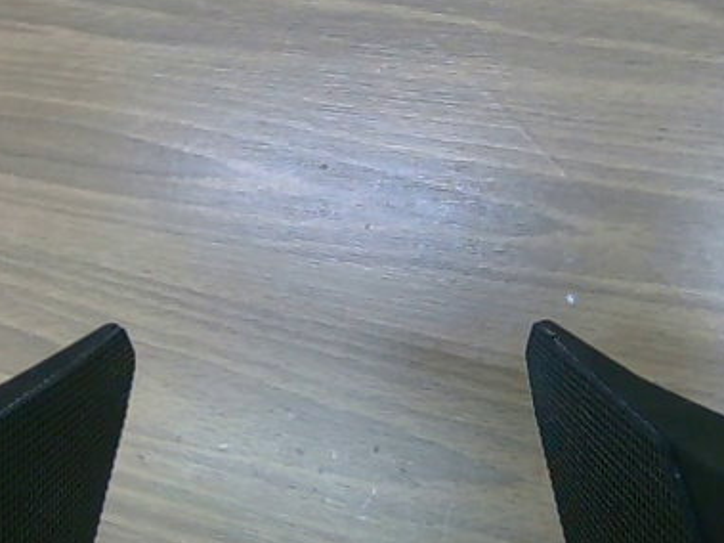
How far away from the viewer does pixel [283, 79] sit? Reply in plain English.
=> Pixel [283, 79] sits about 23.8 cm away.
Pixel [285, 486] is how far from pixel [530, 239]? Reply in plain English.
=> They're about 10.9 cm apart.
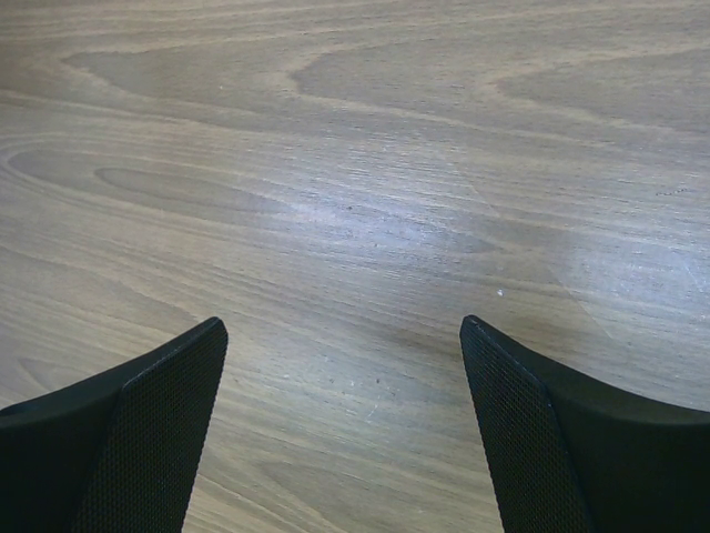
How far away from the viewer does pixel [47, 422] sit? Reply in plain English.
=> Pixel [47, 422] sits about 6.7 cm away.
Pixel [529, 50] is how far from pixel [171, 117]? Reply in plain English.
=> They're about 20.5 cm apart.
